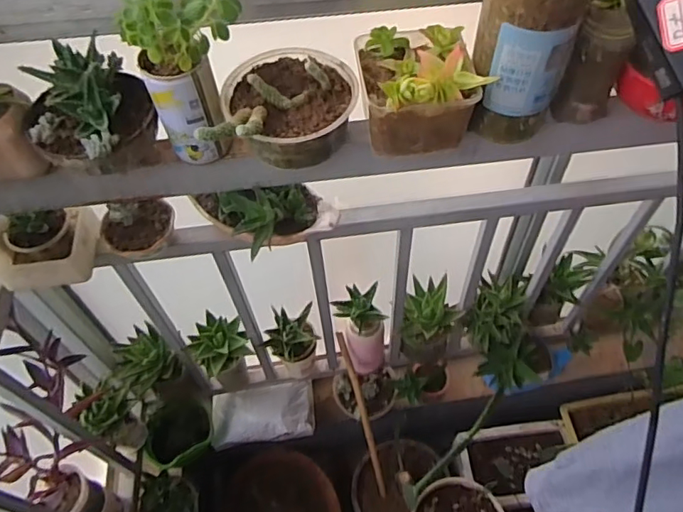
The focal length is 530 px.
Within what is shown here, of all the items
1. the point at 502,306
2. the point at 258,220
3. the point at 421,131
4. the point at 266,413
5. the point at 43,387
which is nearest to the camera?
the point at 421,131

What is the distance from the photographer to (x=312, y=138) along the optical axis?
0.54 metres

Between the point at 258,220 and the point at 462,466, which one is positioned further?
the point at 462,466

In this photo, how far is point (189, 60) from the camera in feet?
1.64

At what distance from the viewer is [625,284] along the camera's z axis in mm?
1025

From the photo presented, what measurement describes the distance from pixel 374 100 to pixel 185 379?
74.4 centimetres

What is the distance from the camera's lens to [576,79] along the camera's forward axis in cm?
57.0

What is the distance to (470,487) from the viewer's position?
1.09 metres

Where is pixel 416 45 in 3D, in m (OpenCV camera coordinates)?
(0.083, -0.232, 0.577)

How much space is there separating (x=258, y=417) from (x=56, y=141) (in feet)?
2.46

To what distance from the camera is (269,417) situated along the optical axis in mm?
1131

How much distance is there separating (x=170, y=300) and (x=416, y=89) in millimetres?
636

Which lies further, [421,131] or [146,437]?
[146,437]

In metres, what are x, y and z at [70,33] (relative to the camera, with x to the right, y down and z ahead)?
(-0.265, -0.219, 0.538)

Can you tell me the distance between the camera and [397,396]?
3.750ft

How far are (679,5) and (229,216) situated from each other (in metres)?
0.54

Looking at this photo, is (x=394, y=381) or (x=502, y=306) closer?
(x=502, y=306)

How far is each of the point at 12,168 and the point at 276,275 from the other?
0.49 m

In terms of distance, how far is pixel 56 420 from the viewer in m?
0.80

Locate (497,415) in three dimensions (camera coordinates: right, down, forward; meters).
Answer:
(0.371, 0.378, 1.248)

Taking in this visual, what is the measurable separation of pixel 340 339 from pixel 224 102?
0.58 metres

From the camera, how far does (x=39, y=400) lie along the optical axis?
77.1cm

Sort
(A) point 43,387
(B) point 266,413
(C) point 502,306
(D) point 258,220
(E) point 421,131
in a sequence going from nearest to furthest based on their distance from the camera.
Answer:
(E) point 421,131
(D) point 258,220
(A) point 43,387
(C) point 502,306
(B) point 266,413
